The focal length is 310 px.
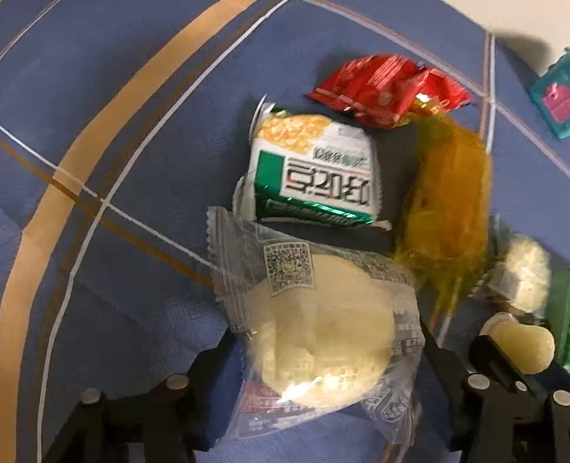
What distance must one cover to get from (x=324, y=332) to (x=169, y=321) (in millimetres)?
67

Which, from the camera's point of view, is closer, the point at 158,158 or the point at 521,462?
the point at 521,462

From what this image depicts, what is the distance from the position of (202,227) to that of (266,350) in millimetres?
64

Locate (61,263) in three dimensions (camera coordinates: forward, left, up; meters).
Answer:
(0.114, 0.105, -0.013)

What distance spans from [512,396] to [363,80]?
0.531 feet

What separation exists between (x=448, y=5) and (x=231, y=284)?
35.5cm

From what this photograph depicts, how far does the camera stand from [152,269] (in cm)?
12.2

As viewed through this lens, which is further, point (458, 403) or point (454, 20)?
point (454, 20)

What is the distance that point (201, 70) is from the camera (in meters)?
0.152

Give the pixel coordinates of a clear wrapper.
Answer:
(321,301)

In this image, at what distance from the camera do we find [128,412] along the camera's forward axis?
65 millimetres

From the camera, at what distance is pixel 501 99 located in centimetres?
19.8

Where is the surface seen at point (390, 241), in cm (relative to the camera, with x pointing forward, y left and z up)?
(14.4, -5.1, -0.5)

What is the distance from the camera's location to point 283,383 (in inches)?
3.36

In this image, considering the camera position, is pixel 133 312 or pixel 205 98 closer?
pixel 133 312

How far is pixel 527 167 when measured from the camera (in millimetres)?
181

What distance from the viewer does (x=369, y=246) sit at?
141 millimetres

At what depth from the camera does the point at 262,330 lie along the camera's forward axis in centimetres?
9.0
